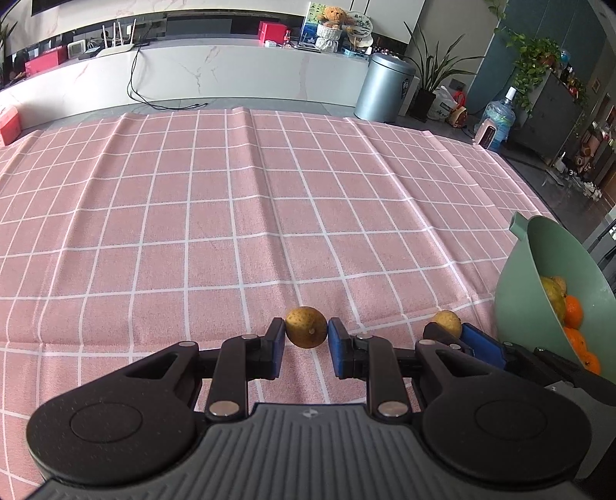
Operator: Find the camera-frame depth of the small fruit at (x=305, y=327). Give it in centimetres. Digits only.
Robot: 14.3
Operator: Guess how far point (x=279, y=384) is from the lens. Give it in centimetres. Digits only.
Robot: 15.9
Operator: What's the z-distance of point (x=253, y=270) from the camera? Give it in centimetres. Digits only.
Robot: 20.6
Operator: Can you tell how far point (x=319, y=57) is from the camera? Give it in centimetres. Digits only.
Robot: 127.7
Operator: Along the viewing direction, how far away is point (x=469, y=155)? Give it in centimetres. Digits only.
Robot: 47.7
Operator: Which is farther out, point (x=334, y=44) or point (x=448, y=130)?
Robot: point (x=448, y=130)
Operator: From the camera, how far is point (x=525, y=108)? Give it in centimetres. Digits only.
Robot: 177.4
